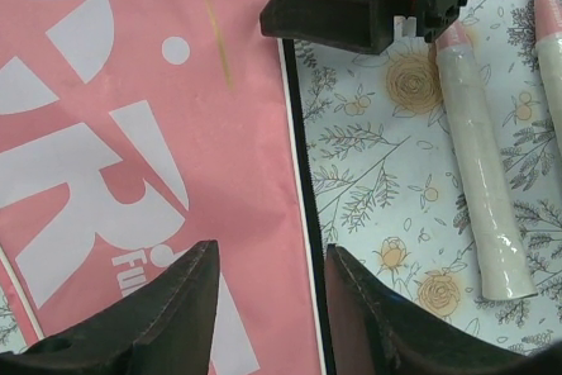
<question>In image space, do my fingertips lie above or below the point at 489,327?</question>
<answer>above</answer>
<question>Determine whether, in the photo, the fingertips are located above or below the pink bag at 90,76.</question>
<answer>below</answer>
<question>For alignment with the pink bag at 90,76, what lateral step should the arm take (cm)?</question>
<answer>9.9 to the left</answer>
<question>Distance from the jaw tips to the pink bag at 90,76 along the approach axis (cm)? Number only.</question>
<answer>13.6</answer>
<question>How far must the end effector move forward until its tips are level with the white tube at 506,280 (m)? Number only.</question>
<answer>0.068</answer>
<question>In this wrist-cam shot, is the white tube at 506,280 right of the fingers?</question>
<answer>yep</answer>
